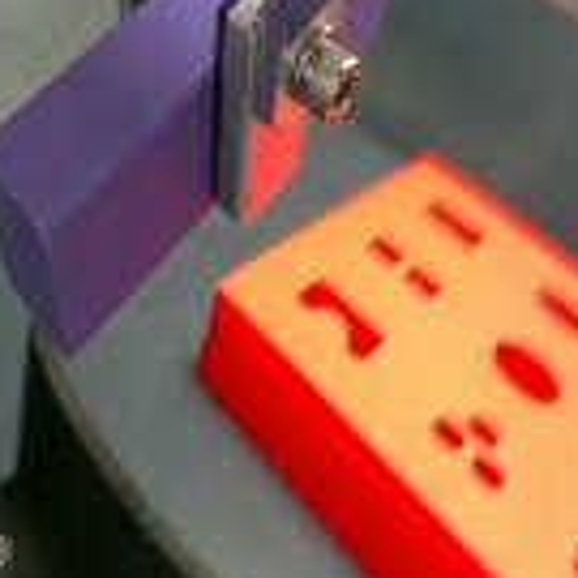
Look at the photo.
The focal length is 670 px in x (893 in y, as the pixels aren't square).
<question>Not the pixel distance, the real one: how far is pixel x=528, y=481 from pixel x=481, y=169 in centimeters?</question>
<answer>About 29.3 cm, straight-line.</answer>
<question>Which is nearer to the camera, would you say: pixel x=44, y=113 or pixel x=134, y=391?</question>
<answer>Pixel x=44, y=113 is nearer.</answer>
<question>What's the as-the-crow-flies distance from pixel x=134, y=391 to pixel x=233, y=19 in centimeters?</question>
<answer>Close to 24.0 cm.</answer>
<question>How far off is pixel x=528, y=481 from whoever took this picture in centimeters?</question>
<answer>It's 31.7 cm away.</answer>
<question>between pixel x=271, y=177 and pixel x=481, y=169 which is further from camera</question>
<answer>Probably pixel x=481, y=169.</answer>
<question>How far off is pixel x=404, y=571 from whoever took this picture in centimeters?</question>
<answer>That's 30.1 cm.</answer>
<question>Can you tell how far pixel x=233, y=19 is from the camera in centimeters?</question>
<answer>Depth: 11.6 cm.</answer>
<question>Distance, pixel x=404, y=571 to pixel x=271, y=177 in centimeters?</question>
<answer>My estimate is 19.5 cm.</answer>
